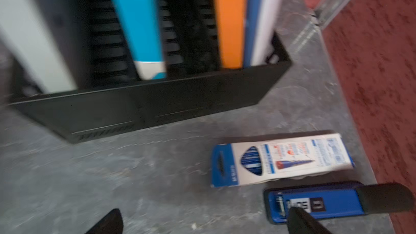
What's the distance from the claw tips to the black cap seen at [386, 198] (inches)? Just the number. 8.3
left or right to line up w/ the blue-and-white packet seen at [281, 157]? right
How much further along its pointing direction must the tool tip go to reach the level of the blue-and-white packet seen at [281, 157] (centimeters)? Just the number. 11.4
